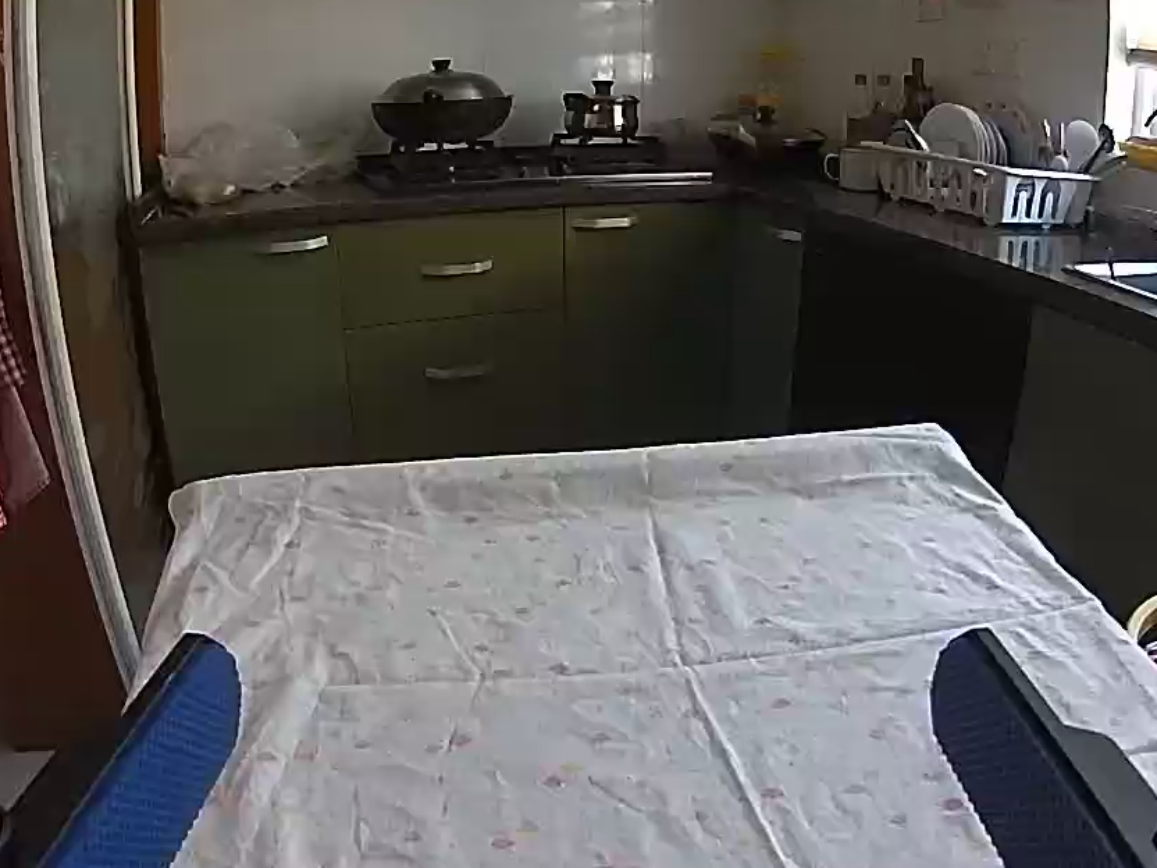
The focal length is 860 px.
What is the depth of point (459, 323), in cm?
174.1
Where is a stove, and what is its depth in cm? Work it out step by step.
Location: (633, 162)
Opposite edges: (359, 166), (673, 160)
Size in pixels = √((673 - 359)² + (166 - 160)²) = 314 px
Physical size ≈ 74.6 cm
Distance from the camera = focal length · physical size / size in pixels = 860 · 74.6 / 314 = 204.3 cm
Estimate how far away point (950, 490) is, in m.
0.638
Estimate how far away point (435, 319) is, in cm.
172.2
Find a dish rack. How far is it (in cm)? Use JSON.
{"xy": [988, 194], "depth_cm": 141.9}
